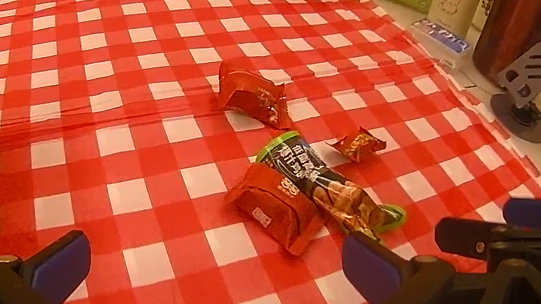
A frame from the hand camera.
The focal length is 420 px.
Q1. Check whether the width of the red snack packet @ 266,195 is under 0.021 m. Reply YES or NO.
A1. NO

Q2. Please report the distance between the lens and the red snack packet @ 266,195. I need it in m. No need to be exact. Just the number.
A2. 0.27

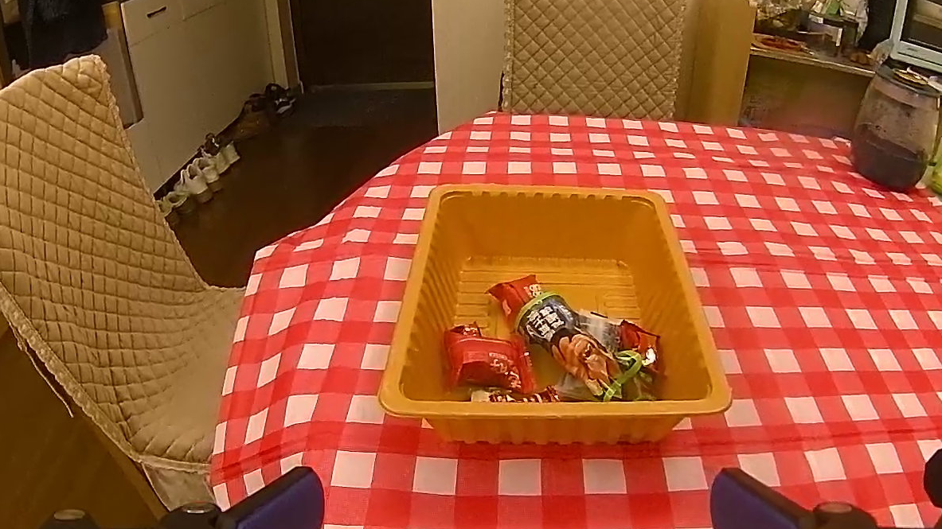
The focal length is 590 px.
Q3. Check whether the width of the yellow plastic tray @ 606,250 is under 0.1 m. Reply YES or NO.
A3. NO

Q4. Please report the distance between the lens and the red pack @ 478,361. I need it in m. No need to be exact. Just the number.
A4. 0.41

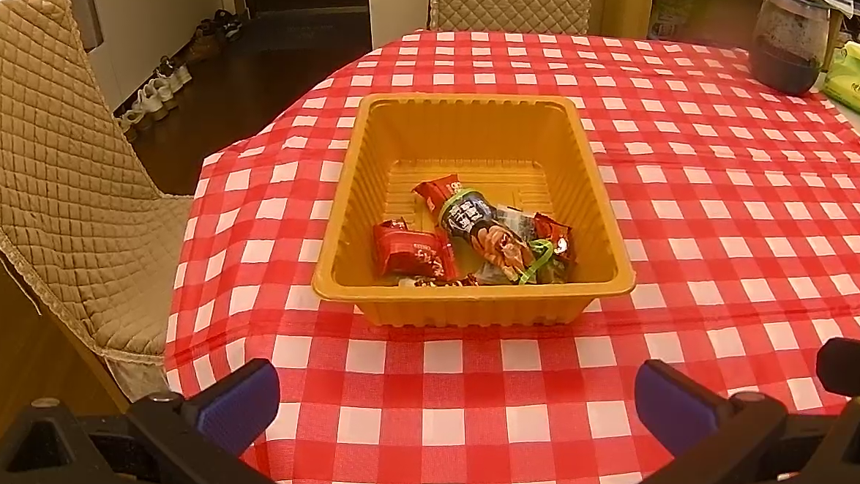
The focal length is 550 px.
Q5. Please report the distance between the lens and the yellow plastic tray @ 518,149. I need it in m. No need to be exact. Just the number.
A5. 0.55

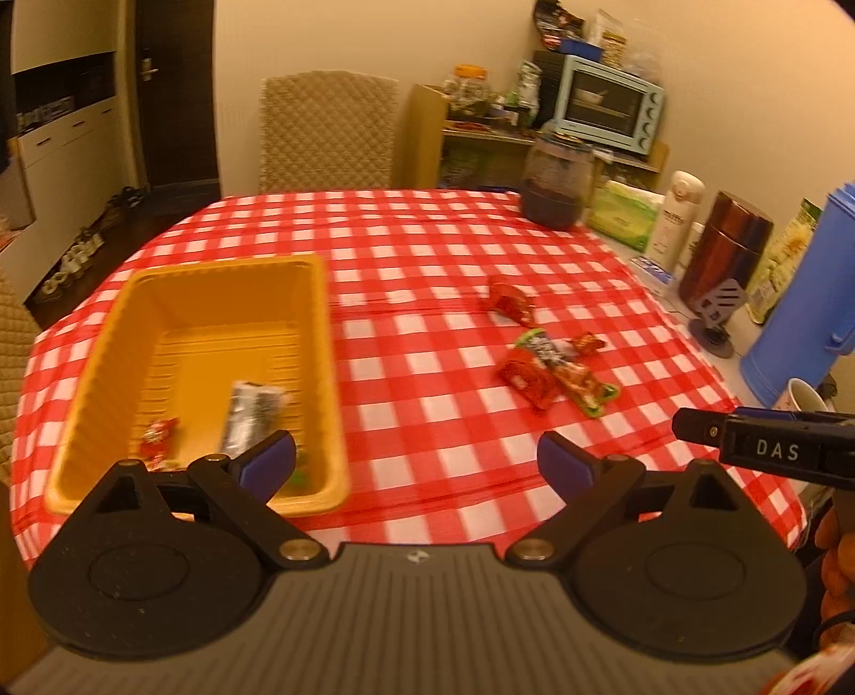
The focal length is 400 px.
Q6. Please report the distance between the lens and the yellow tray @ 185,331. I need it in m. No need to be exact. Just the number.
A6. 0.37

